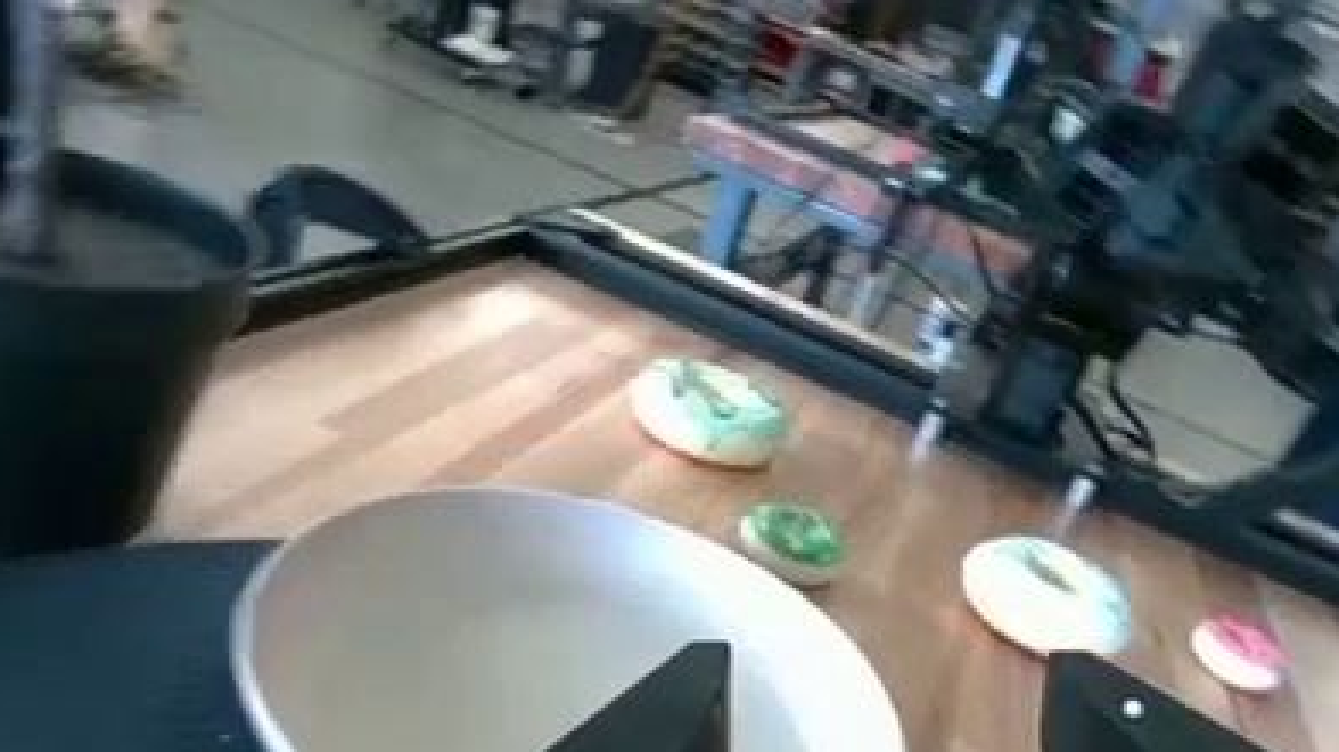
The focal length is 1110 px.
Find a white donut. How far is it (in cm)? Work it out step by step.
Position in the image: (1043, 586)
Edges: (964, 594), (1125, 594)
Apparent size = 1125 - 964 = 161 px
Physical size ≈ 8.1 cm
Depth = focal length · physical size / apparent size = 1110 · 8.1 / 161 = 55.8 cm
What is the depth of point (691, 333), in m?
0.764
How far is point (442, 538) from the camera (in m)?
0.384
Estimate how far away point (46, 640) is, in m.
0.306
